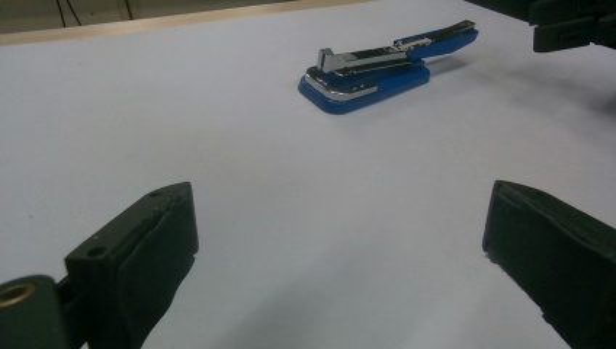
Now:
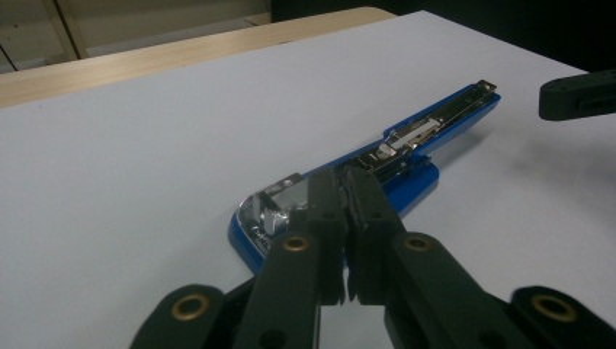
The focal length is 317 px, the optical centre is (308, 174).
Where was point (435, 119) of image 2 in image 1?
[428, 38]
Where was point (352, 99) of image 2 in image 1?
[375, 39]
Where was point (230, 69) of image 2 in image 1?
[288, 18]
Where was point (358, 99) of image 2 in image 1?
[379, 39]
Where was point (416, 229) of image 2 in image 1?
[411, 98]
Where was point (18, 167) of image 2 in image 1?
[172, 55]
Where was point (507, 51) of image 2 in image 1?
[503, 19]
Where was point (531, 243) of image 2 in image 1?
[486, 111]
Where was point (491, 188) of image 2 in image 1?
[467, 87]
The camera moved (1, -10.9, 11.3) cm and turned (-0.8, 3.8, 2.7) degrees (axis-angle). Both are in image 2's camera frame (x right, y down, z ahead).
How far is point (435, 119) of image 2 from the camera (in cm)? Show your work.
In image 1: (428, 38)
Lens distortion: small
Without the rotation = (428, 38) rotated by (0.8, -3.8, -2.7) degrees = (399, 31)
Shift in y = 31 − 119 = -88 px
Pixels from centre = 31 − 174 = -143 px
Depth = (focal length × move down − pixels from centre × move ahead) ÷ shift = (317 × (-10.9) − (-143) × 11.3) ÷ (-88) = (-3455.3 − (-1615.9)) ÷ (-88) = -1839.4 ÷ (-88) = 20.9 cm
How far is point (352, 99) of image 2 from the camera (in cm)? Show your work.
In image 1: (375, 39)
Lens distortion: small
Without the rotation = (375, 39) rotated by (0.8, -3.8, -2.7) degrees = (347, 33)
Shift in y = 33 − 99 = -66 px
Pixels from centre = 33 − 174 = -141 px
Depth = (focal length × move down − pixels from centre × move ahead) ÷ shift = (317 × (-10.9) − (-141) × 11.3) ÷ (-66) = (-3455.3 − (-1593.3)) ÷ (-66) = -1862 ÷ (-66) = 28.2 cm
